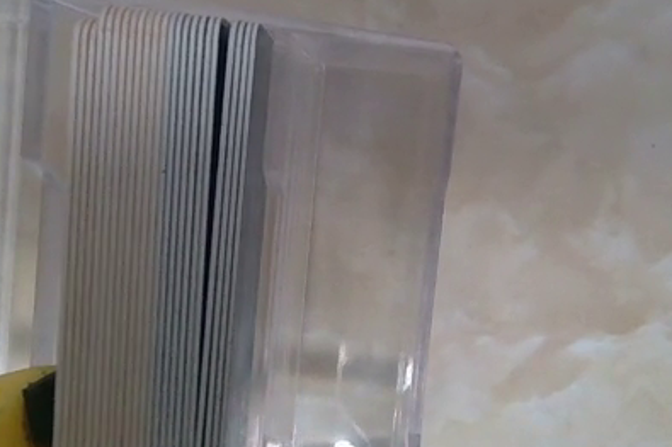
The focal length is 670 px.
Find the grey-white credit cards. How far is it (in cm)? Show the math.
Position in the image: (160, 276)
Endpoints: (68, 277), (237, 287)
Size in the image = √((237 - 68)² + (287 - 277)²) = 169 px
Physical size ≈ 2.1 cm
Depth = focal length · physical size / size in the image = 670 · 2.1 / 169 = 8.3 cm
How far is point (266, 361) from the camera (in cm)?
15.9
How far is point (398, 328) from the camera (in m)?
0.170
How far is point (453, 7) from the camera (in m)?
0.168
